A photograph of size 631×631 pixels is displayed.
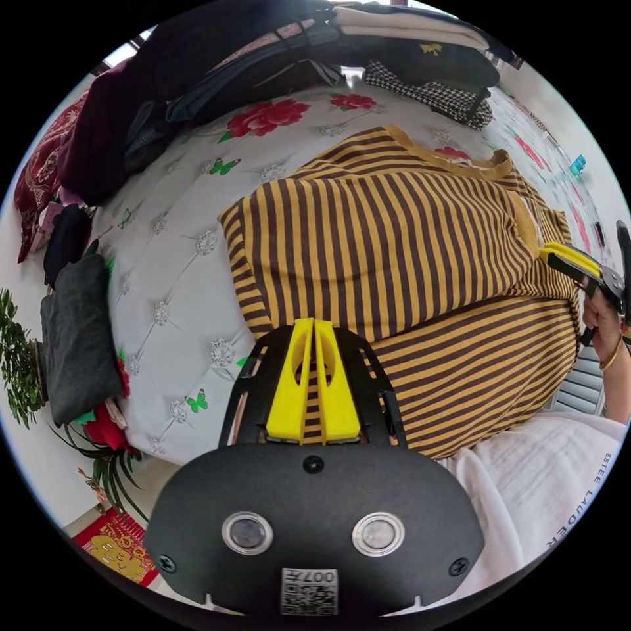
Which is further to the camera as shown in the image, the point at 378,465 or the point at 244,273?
the point at 244,273

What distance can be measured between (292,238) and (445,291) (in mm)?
160

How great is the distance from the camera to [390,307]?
0.17m

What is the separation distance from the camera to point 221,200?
197mm

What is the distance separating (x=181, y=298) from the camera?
0.20 meters

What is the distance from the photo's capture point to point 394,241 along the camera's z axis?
16.3 centimetres

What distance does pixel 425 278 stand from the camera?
162mm

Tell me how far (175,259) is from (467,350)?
0.38 meters

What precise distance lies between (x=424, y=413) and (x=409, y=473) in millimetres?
163

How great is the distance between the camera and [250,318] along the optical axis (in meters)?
0.17

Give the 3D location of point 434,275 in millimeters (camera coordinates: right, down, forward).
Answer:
(113, -45, 159)

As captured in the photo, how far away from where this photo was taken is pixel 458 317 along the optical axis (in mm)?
171

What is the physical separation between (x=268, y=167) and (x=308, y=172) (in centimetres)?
8.0

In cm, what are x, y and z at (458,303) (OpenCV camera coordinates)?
(14.4, -1.8, 15.9)

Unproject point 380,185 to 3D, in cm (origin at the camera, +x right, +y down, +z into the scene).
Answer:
(6.7, -14.8, 16.4)

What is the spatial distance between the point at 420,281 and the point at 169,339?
0.31 m

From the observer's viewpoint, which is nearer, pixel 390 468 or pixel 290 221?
pixel 390 468

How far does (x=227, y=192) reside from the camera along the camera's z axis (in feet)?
0.65

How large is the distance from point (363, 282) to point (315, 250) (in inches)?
2.20

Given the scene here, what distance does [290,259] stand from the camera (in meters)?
0.17
